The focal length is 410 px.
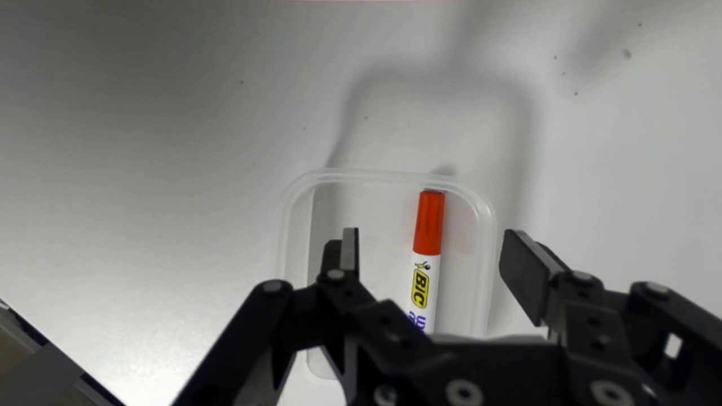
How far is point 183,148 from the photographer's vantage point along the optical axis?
0.241 meters

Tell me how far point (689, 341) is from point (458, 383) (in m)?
0.071

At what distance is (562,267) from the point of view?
0.453ft

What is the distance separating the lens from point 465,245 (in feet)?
0.848

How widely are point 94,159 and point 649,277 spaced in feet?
1.145

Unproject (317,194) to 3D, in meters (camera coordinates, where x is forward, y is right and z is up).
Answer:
(0.249, -0.027, 0.006)

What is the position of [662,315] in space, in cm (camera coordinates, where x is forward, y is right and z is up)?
(11.2, 8.1, -3.0)

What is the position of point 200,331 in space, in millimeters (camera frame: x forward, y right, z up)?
(268, -105, -82)

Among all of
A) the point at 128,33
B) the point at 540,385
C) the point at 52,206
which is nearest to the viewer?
the point at 540,385

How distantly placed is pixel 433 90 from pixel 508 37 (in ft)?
0.163

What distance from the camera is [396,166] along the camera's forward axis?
9.68 inches

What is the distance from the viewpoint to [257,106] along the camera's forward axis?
0.236m

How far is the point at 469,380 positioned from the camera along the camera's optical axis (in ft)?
0.257

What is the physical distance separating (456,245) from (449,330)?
0.058 metres

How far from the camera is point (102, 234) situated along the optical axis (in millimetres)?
252

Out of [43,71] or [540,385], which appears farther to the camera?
[43,71]

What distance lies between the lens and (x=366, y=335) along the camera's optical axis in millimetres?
95

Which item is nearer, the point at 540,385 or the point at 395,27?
the point at 540,385

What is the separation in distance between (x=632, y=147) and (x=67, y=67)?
0.327 m

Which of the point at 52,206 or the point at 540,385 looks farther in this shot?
the point at 52,206

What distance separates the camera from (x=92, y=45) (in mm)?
227

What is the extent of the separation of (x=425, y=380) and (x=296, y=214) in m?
0.183

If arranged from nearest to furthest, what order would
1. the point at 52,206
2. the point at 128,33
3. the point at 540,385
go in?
the point at 540,385, the point at 128,33, the point at 52,206
